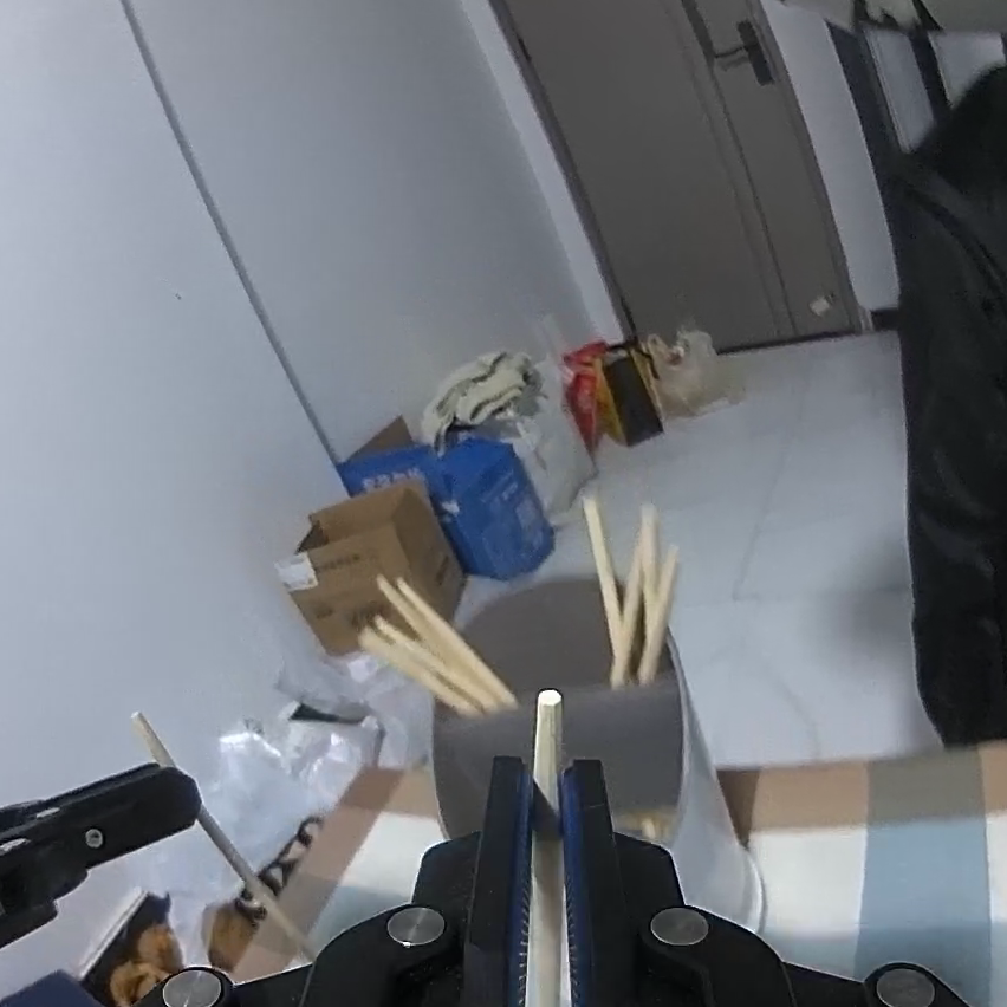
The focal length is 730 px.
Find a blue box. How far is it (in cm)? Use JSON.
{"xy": [479, 488], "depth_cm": 143.0}
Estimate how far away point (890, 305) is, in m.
2.085
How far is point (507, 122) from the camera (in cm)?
211.3
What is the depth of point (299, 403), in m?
1.384
